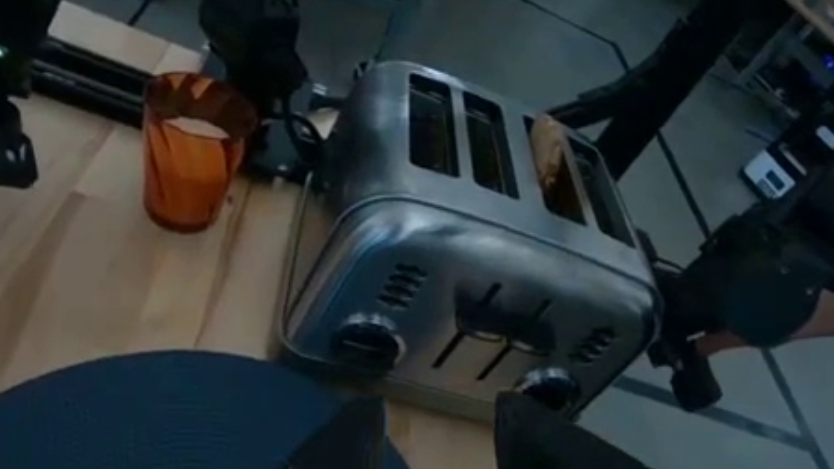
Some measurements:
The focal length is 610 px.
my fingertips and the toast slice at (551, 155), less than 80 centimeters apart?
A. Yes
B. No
A
